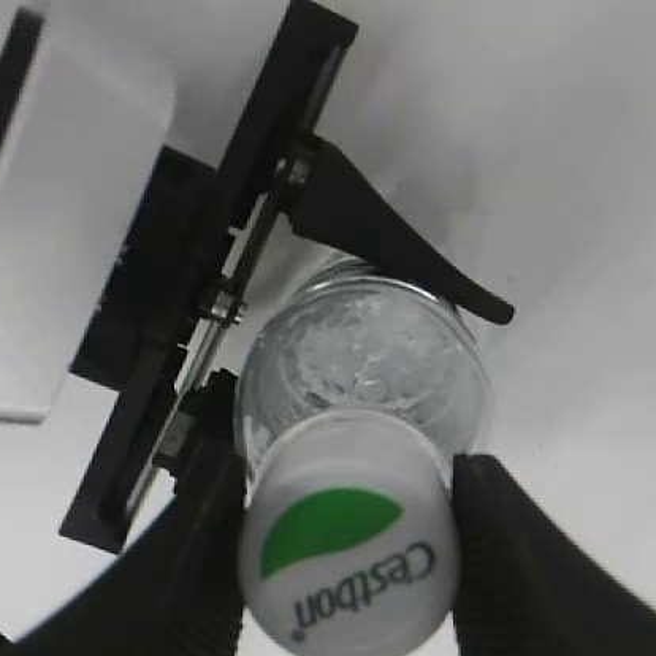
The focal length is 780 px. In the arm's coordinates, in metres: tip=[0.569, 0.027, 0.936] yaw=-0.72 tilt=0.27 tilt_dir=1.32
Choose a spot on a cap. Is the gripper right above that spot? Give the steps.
Cap: at (349, 558)
Going straight down, the gripper lands at: (351, 514)
Offset right in the picture: about 0.001 m
Offset up in the picture: about 0.001 m
Picture right, in the arm's axes = (cos(yaw), sin(yaw)) = (cos(-0.72), sin(-0.72)) = (0.752, -0.659)
Picture up, in the arm's axes = (-sin(yaw), cos(yaw)) = (0.659, 0.752)
Move = offset right * picture right + offset up * picture up = 0.001 * (0.752, -0.659) + 0.001 * (0.659, 0.752) = (0.001, 0.000) m
Target = tip + move = (0.569, 0.027) + (0.001, 0.000) = (0.570, 0.027) m
Distance to move = sqrt(0.001^2 + 0.000^2) = 0.001 m
Lined up (within 0.02 m)? 0.001 < 0.02, so yes
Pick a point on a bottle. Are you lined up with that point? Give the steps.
Bottle: at (363, 384)
Going straight down, the gripper lands at: (351, 514)
Offset right in the picture: about -0.003 m
Offset up in the picture: about 0.009 m
Picture right, in the arm's axes = (cos(yaw), sin(yaw)) = (cos(-0.72), sin(-0.72)) = (0.752, -0.659)
Picture up, in the arm's axes = (-sin(yaw), cos(yaw)) = (0.659, 0.752)
Move = offset right * picture right + offset up * picture up = -0.003 * (0.752, -0.659) + 0.009 * (0.659, 0.752) = (0.004, 0.009) m
Target = tip + move = (0.569, 0.027) + (0.004, 0.009) = (0.573, 0.036) m
Distance to move = sqrt(0.004^2 + 0.009^2) = 0.010 m
Lined up (within 0.02 m)? 0.010 < 0.02, so yes
